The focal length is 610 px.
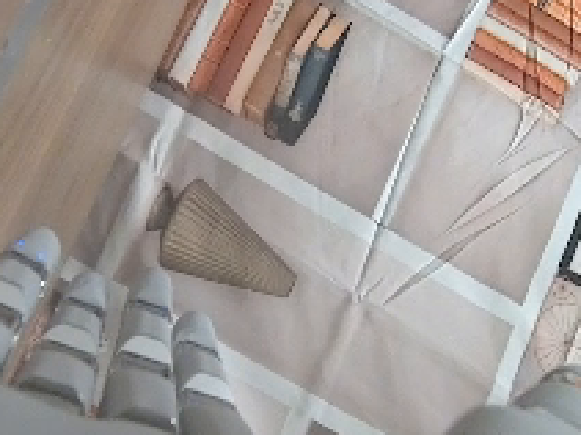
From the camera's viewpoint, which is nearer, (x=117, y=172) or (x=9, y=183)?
(x=9, y=183)

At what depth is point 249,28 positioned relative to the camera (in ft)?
1.803

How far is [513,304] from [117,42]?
394 mm

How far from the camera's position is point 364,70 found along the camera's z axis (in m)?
0.565

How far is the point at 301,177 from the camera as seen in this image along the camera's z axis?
540 millimetres

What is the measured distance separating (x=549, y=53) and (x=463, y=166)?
12.9 centimetres

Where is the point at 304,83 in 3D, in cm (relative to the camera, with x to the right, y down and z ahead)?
(0.9, -10.6, 55.2)

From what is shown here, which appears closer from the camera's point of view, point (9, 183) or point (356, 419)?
point (9, 183)

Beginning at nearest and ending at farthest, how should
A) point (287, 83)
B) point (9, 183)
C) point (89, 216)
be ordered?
point (9, 183) → point (89, 216) → point (287, 83)

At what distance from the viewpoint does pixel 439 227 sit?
1.831ft

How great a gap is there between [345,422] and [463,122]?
10.55 inches

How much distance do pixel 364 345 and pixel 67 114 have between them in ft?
1.031

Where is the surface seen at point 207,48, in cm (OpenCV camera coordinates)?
(-7.4, -13.4, 54.0)

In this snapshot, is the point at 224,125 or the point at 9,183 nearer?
the point at 9,183

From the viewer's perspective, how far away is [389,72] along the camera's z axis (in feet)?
1.869

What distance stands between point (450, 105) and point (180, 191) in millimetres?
252

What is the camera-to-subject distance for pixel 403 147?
1.844 feet

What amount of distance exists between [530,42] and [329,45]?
0.614 ft

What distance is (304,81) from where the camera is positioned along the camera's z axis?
0.553m

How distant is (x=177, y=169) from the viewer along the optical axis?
20.40 inches

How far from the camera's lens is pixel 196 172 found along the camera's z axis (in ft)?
1.712

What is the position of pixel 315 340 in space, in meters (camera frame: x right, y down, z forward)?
(0.019, 0.098, 0.521)

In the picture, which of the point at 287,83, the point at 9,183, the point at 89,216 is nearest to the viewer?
the point at 9,183
